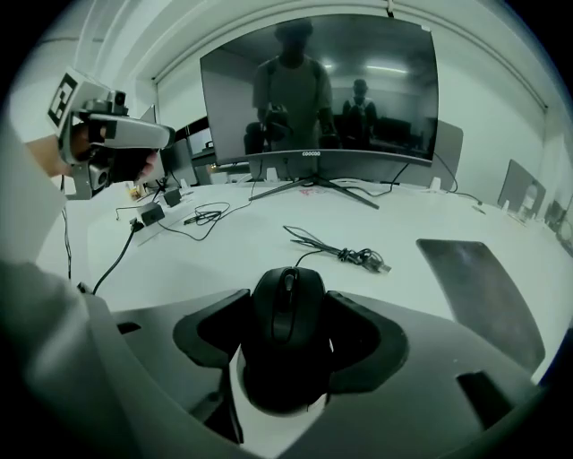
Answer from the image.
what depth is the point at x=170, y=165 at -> 62.6 cm
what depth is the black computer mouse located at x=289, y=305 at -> 9.4 cm
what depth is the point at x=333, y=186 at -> 37.2 cm
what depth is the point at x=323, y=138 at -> 28.5 cm
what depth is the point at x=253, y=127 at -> 31.6 cm
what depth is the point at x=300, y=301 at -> 9.5 cm
